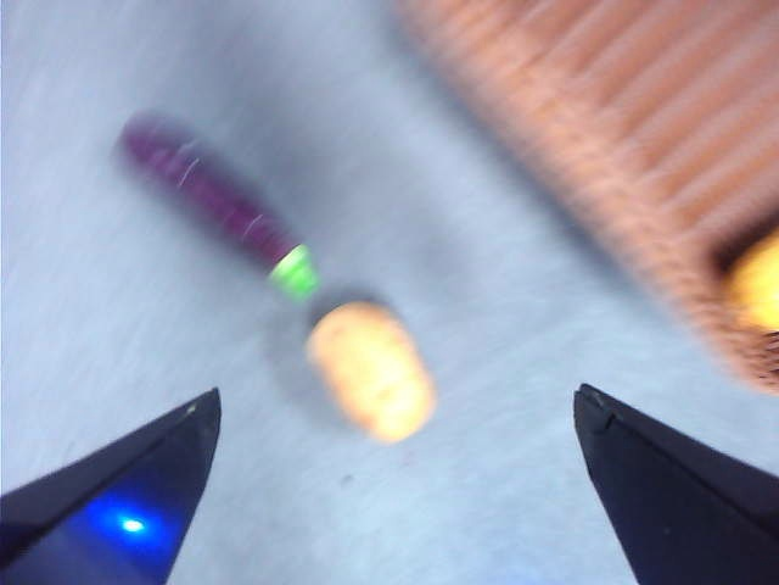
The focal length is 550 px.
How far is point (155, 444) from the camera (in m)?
0.086
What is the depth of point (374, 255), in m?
0.407
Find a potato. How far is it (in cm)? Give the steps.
Pixel: (363, 354)
Opposite edges: (337, 308), (412, 433)
Apparent size = √((412 - 337)² + (433 - 308)²) = 146 px
Actual size ≈ 9.2 cm
Distance = focal length × actual size / apparent size = 550 × 9.2 / 146 = 34.7 cm
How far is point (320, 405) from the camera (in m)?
0.383
